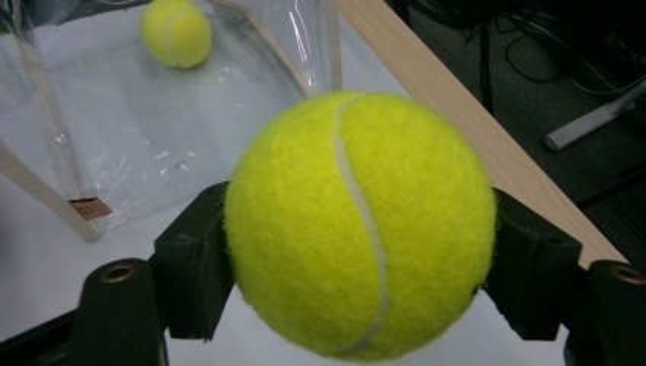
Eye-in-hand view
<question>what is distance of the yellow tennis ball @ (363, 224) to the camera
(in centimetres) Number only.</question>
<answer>6.3</answer>
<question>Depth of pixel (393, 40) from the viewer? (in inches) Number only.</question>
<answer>18.0</answer>
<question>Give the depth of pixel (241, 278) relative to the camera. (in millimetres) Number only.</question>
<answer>76</answer>
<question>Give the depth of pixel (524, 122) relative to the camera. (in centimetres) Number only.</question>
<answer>126.0</answer>
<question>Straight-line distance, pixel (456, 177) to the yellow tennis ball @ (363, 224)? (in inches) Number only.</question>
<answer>0.9</answer>
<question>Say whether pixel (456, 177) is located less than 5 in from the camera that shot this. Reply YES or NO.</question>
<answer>YES</answer>
